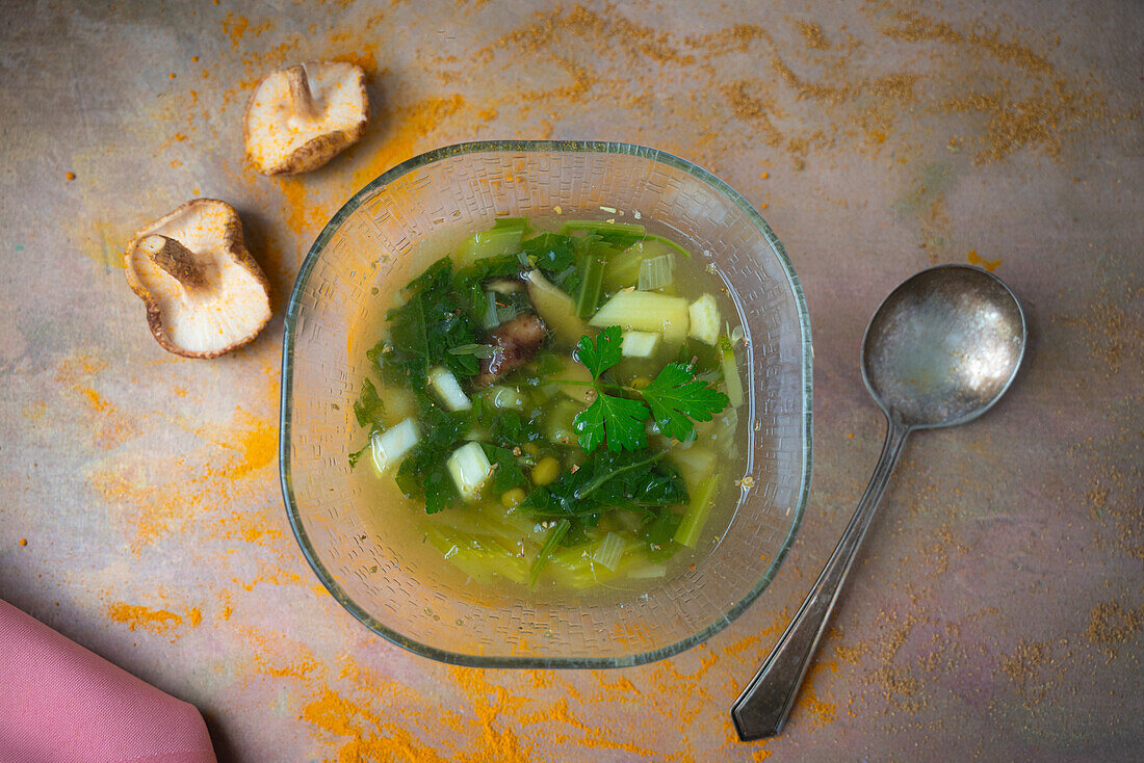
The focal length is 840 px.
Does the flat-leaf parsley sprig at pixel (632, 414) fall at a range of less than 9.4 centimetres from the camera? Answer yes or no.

no

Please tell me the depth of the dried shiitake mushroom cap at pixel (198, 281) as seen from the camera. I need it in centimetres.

25.4

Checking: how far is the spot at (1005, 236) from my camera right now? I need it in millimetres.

268

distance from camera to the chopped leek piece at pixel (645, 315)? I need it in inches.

9.0

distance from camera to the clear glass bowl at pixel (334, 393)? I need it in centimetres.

23.3

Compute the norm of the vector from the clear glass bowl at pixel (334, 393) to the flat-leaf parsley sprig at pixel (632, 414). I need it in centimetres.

8.4

